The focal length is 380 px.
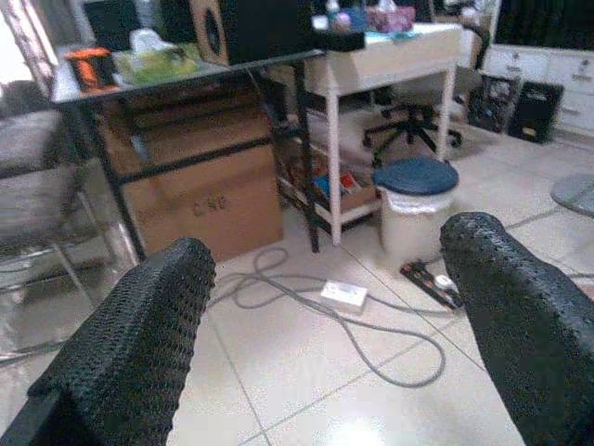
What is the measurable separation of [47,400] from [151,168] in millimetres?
1048

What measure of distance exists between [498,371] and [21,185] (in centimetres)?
140.3

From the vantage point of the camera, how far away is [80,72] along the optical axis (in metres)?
0.829

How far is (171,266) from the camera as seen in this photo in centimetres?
7.6

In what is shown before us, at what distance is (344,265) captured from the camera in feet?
4.447

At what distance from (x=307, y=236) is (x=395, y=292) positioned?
435 millimetres

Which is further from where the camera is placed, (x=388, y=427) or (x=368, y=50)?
(x=368, y=50)

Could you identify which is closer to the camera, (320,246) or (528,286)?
(528,286)

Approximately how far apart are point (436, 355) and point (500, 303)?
1060mm

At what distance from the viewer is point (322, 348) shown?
1.070 m

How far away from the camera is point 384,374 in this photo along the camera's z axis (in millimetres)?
989

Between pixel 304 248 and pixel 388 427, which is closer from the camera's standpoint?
pixel 388 427

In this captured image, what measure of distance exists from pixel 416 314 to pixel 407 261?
0.761 ft

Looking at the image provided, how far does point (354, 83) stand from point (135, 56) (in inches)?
24.86

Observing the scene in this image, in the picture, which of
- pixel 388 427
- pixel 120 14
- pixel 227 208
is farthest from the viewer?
pixel 227 208

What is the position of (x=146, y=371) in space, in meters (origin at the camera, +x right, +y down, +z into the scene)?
(-0.026, 0.025, 0.064)

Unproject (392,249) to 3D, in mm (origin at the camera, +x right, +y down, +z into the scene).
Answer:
(323, 95, 1333)

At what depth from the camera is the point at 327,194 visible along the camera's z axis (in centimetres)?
140.3

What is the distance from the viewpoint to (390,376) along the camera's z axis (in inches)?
38.69

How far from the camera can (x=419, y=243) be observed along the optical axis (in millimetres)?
1276

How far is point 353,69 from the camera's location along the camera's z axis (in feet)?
3.798

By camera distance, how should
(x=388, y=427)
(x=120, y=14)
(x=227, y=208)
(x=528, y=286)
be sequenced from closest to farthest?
1. (x=528, y=286)
2. (x=388, y=427)
3. (x=120, y=14)
4. (x=227, y=208)

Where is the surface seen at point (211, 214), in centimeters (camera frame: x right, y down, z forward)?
(-30.7, -2.8, 130.8)
